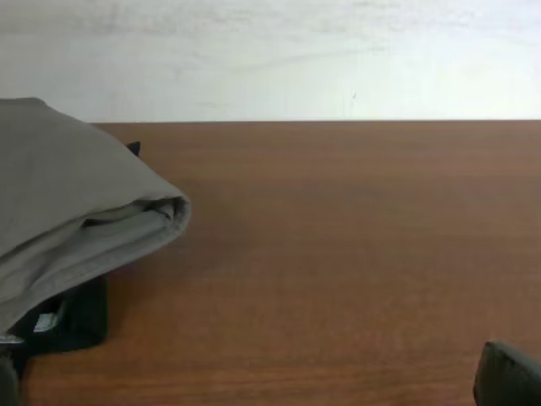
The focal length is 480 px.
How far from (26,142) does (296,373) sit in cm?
25.8

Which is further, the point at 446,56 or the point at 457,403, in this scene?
the point at 446,56

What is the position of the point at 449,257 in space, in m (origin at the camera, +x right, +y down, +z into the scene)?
(0.148, 0.045, 0.397)

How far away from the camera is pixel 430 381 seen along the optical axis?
0.293 m

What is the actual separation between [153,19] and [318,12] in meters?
0.198

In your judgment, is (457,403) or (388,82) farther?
(388,82)

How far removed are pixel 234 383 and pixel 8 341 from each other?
137mm

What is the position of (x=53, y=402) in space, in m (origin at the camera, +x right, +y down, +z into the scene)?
(-0.126, 0.115, 0.267)

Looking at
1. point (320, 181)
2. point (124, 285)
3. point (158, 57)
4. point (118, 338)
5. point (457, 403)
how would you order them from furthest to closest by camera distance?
point (158, 57) → point (320, 181) → point (124, 285) → point (118, 338) → point (457, 403)

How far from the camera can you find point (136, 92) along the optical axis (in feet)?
1.995

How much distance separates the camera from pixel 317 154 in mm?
550

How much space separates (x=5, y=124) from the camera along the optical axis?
0.375 metres

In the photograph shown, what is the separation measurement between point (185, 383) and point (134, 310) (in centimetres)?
7.5

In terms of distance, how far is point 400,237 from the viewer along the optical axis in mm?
419

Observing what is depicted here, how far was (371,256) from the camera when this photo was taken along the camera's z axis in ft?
1.297

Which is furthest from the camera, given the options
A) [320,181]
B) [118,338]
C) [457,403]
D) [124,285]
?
[320,181]

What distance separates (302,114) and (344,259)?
293 mm

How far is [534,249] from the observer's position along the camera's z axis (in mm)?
410

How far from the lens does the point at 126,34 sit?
569 mm

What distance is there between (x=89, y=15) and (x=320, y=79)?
292mm

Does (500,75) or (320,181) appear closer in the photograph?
(320,181)

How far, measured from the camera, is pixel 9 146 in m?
0.346

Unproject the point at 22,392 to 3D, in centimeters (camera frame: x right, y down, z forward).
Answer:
(-14.7, 11.2, 27.2)
